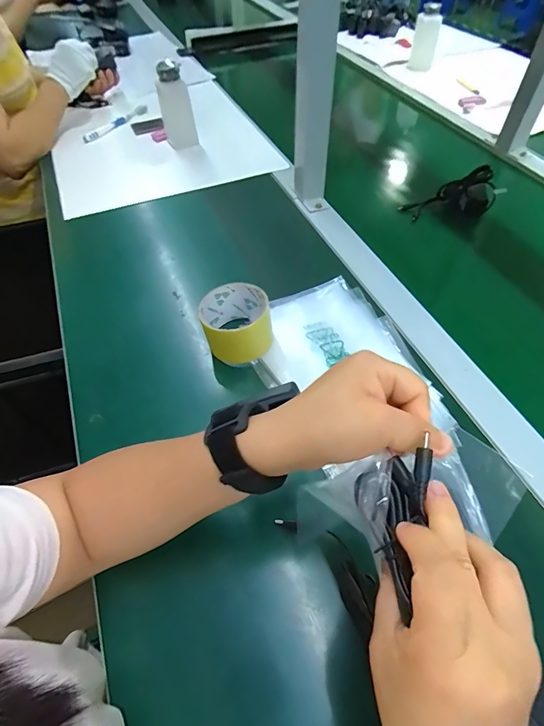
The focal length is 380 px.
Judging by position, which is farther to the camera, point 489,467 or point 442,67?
point 442,67

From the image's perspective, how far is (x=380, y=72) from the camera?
110.8cm

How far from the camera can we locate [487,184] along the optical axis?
0.641 m

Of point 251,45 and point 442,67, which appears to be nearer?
point 442,67

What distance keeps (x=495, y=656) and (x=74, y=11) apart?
2089mm

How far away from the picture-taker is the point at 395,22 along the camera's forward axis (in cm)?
119.4

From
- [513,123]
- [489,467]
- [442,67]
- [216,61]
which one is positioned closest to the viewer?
[489,467]

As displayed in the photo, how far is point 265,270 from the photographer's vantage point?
2.899 feet

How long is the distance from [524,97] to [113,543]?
0.951m

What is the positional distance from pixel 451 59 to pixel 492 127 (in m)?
0.301

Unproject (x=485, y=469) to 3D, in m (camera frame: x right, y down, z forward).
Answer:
(0.215, 0.108, 0.371)

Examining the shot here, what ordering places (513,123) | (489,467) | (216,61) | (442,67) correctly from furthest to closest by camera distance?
1. (216,61)
2. (442,67)
3. (513,123)
4. (489,467)

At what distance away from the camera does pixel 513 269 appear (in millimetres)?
1040

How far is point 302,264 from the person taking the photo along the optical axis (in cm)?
88.3

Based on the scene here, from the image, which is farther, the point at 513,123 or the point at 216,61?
the point at 216,61

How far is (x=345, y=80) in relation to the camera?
1.764m

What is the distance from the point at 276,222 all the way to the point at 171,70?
1.015 ft

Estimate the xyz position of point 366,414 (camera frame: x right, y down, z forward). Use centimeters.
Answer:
(5.0, 2.8, 20.0)

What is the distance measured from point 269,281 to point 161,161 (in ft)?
1.170

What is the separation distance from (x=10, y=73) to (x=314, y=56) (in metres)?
0.645

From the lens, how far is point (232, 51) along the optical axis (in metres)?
1.278

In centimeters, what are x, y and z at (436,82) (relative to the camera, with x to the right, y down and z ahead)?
(44.0, -74.4, 104.5)

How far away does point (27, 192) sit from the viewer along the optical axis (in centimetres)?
89.1
